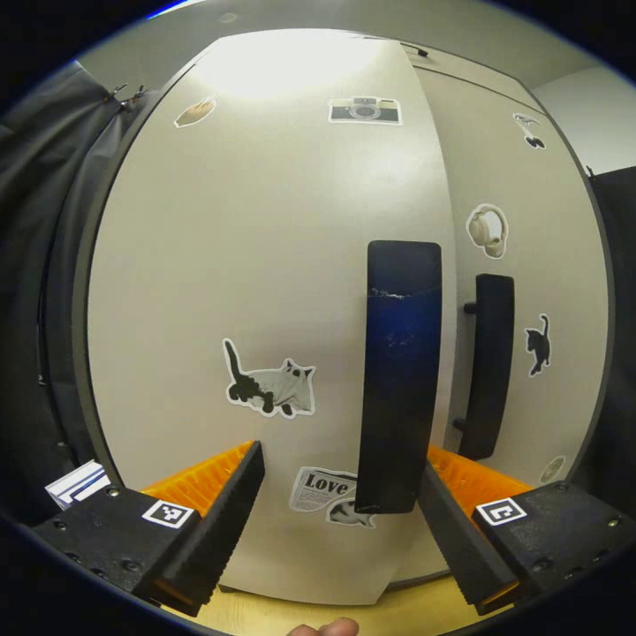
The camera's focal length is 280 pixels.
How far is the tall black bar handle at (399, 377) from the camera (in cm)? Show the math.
True span ≈ 3.1 cm
Edge pixels: (364, 376), (437, 379)
Span in the image = sqrt((437 - 364)^2 + (379 - 376)^2) = 73 px
Depth = focal length * true span / span in the image = 280 * 3.1 / 73 = 11.9 cm
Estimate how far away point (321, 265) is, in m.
0.143
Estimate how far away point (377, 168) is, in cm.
14.3
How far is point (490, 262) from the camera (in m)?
0.203
